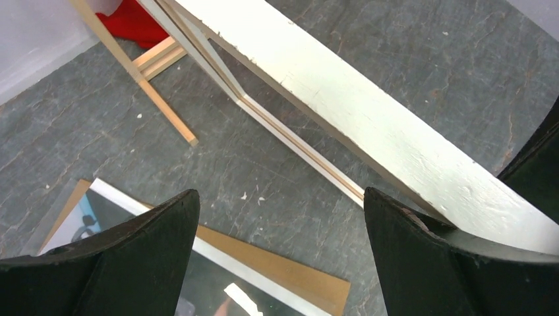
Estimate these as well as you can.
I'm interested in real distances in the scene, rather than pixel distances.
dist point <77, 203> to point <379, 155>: 439 mm
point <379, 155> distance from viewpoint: 96 mm
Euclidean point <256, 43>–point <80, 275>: 88 mm
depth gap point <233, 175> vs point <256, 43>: 312 mm
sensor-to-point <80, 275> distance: 62 mm
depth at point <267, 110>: 446 mm
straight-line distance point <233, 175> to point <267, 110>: 115 mm
